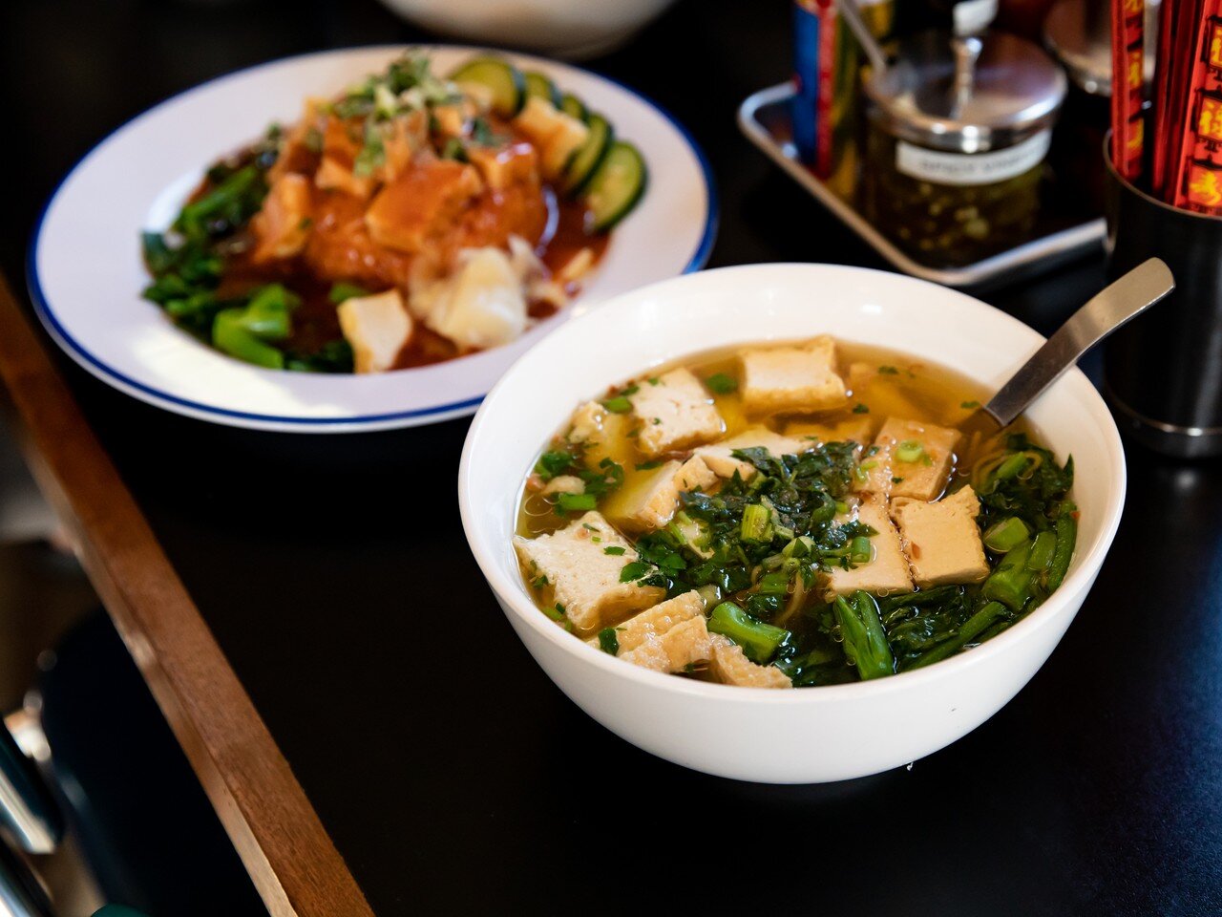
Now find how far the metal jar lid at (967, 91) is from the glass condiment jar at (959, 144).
22 mm
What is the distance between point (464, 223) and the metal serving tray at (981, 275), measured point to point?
222 mm
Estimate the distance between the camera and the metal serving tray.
723 mm
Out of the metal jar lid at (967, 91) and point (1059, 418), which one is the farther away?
the metal jar lid at (967, 91)
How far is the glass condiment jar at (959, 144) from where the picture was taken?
706 mm
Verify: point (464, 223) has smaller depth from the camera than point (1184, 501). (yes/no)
no
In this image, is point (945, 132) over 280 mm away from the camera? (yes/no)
yes
